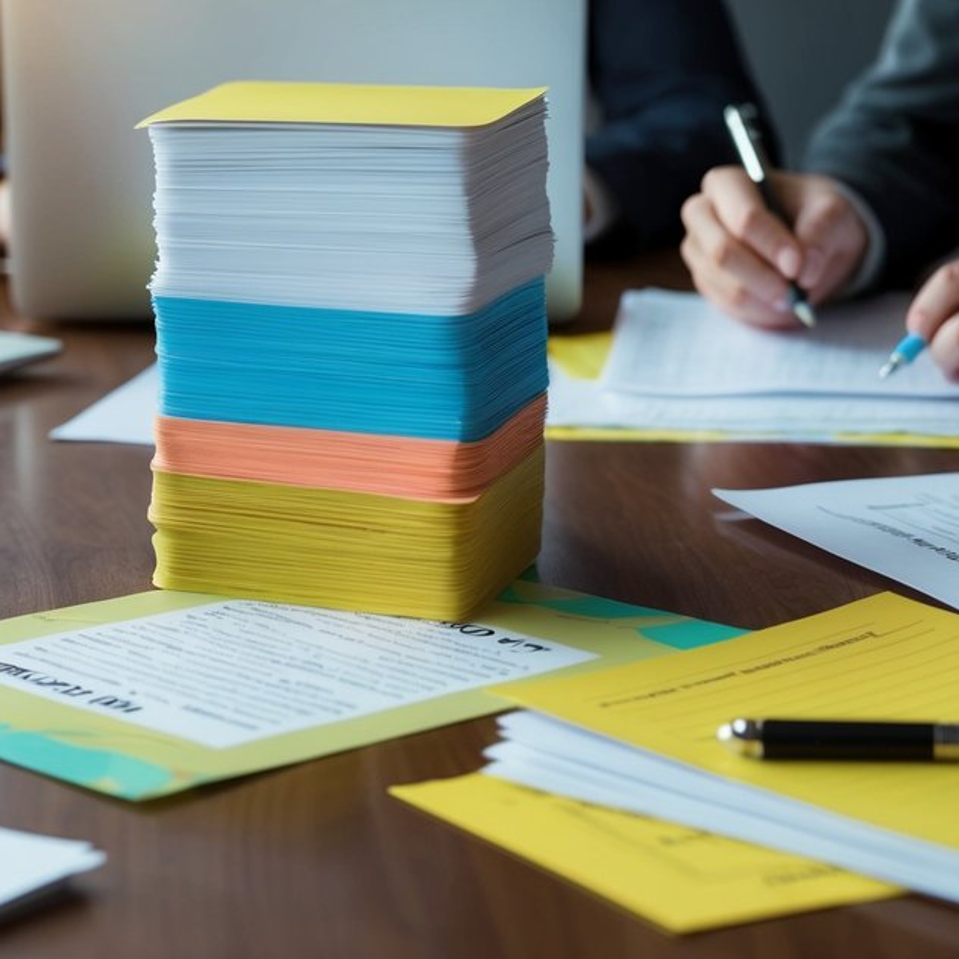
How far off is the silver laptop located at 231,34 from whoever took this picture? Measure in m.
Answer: 1.371
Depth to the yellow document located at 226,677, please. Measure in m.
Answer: 0.939
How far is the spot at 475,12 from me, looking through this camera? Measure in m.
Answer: 1.349
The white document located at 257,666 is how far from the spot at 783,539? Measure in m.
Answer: 0.229
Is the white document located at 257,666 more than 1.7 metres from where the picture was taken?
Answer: no
